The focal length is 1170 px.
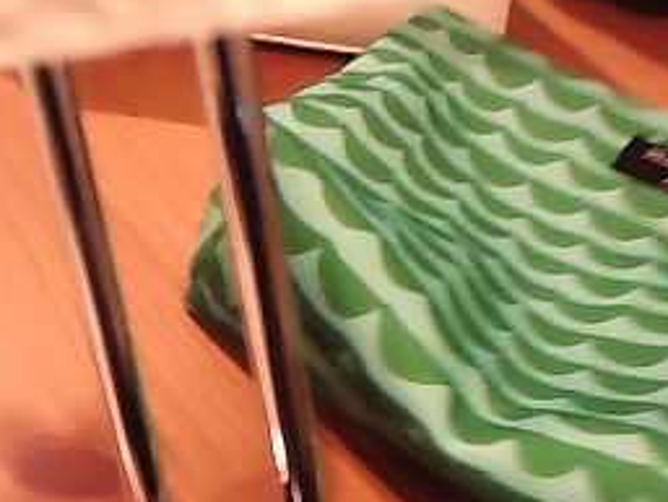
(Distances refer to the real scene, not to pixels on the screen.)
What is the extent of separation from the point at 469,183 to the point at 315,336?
85 mm

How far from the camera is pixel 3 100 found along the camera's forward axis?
0.383 m

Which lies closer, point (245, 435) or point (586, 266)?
point (245, 435)

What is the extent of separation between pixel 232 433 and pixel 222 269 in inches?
1.68

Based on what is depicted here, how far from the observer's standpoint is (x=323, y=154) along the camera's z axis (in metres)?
0.312

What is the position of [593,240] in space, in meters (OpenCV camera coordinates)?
(0.071, -0.003, 0.326)

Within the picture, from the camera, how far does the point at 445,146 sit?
1.126 ft

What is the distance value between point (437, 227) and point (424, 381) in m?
0.060

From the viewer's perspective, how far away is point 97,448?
11.15 inches

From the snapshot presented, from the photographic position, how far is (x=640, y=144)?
13.88 inches

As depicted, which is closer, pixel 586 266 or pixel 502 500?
pixel 502 500

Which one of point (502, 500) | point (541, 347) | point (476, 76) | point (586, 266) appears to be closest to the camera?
point (502, 500)

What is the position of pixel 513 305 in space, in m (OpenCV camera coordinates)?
(0.046, 0.014, 0.299)

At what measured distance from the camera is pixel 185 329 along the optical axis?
1.037ft

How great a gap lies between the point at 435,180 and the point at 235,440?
9.5cm

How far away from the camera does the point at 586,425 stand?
0.840 feet

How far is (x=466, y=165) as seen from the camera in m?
0.342

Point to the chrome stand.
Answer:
(253, 308)
